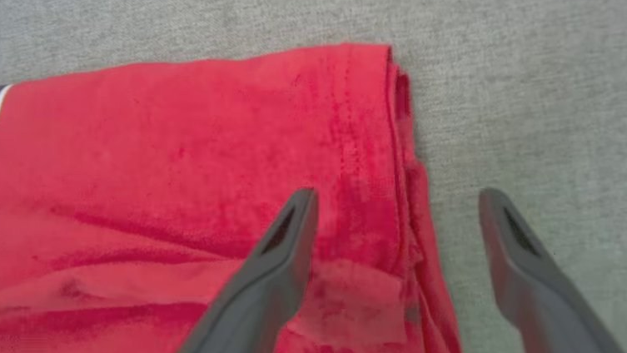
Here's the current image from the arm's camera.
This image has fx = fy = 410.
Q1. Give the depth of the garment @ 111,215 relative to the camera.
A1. approximately 15.6 cm

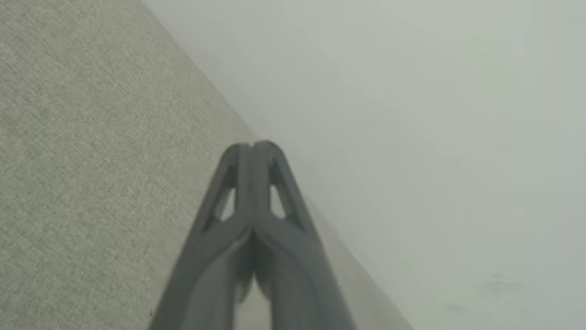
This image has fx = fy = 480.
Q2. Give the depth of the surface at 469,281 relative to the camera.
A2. approximately 87.0 cm

